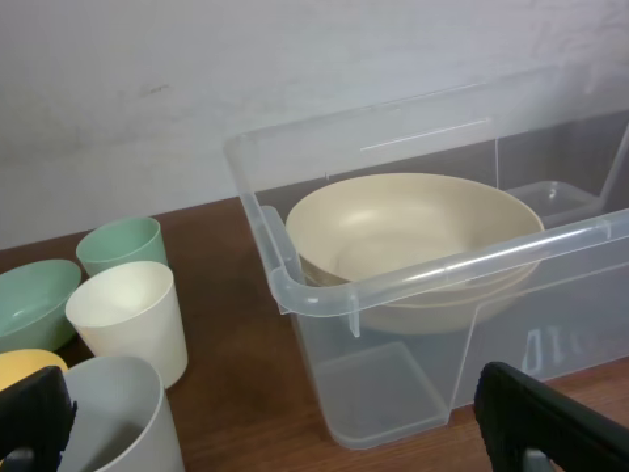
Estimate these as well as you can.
If you read the photo like a line of English text, does the yellow bowl near 4,369 come before or after the middle?
Answer:
Before.
Facing the same way as the lens, would the green bowl near 7,319 be off to your left or right?
Answer:
Left.
